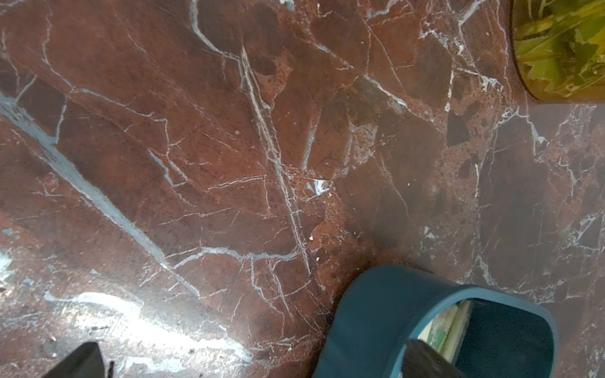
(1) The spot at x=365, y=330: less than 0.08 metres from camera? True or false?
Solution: false
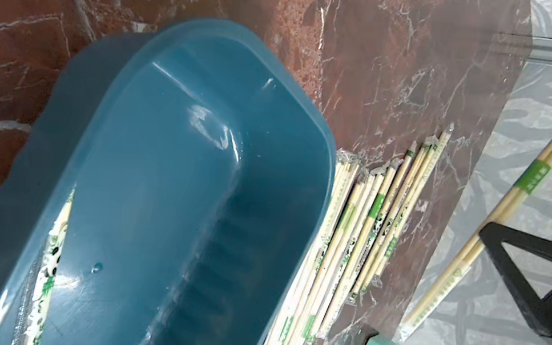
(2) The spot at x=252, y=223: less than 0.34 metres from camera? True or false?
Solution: true
